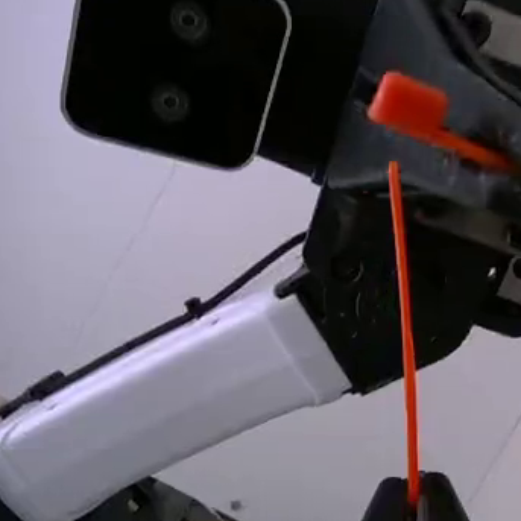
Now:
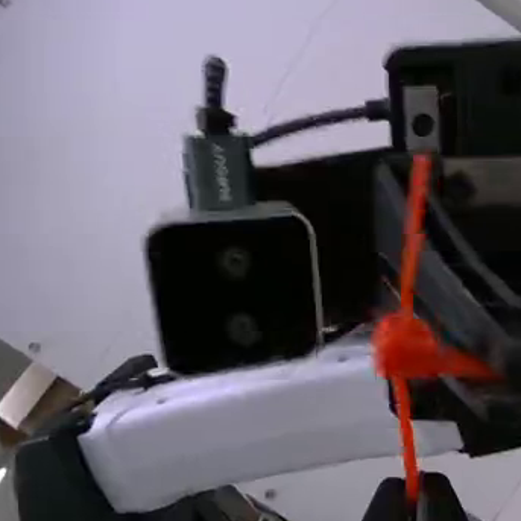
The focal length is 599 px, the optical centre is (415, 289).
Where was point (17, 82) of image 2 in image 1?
out of view
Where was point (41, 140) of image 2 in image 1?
out of view
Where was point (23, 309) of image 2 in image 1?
out of view
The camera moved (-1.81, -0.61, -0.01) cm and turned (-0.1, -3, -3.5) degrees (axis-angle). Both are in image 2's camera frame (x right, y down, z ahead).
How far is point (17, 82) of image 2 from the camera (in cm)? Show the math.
Match in image 1: out of view, so can't triangulate
Depth by eye ≈ 81.1 cm
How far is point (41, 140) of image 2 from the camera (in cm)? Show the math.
Match in image 1: out of view, so can't triangulate
Depth by eye ≈ 81.8 cm
